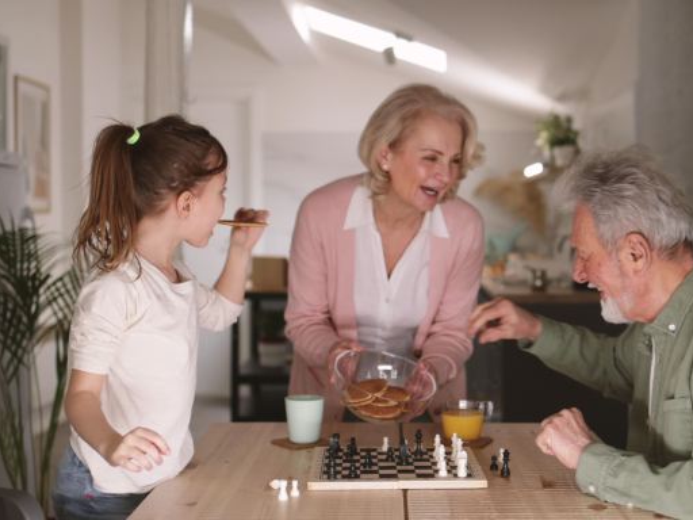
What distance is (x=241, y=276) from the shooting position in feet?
7.41

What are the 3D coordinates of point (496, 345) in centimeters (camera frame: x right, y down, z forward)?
(67, 39, 474)

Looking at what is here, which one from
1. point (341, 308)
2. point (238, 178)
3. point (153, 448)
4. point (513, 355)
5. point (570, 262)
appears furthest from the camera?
point (238, 178)

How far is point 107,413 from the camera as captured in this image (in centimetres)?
185

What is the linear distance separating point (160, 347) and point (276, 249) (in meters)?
6.19

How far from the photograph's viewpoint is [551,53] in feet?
19.1

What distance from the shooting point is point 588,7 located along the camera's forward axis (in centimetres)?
492

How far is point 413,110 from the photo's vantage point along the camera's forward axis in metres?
2.48

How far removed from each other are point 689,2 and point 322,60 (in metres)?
3.63

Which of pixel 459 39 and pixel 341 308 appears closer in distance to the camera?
pixel 341 308

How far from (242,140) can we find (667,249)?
6.28 m

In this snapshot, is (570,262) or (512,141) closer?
(570,262)

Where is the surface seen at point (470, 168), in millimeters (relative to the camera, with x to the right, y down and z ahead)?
(307, -227, 2617)

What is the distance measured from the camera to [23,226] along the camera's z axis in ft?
12.8

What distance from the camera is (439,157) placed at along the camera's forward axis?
246cm

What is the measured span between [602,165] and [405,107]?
761 mm

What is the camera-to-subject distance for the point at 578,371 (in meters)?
2.28

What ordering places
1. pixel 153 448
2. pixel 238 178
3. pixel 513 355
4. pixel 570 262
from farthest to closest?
1. pixel 238 178
2. pixel 570 262
3. pixel 513 355
4. pixel 153 448

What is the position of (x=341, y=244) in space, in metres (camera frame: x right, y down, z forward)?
(-0.01, -0.04, 2.60)

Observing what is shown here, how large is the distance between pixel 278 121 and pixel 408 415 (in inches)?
238

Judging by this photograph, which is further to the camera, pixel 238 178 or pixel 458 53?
pixel 238 178

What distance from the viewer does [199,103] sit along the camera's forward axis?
774 cm

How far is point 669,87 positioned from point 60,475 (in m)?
3.62
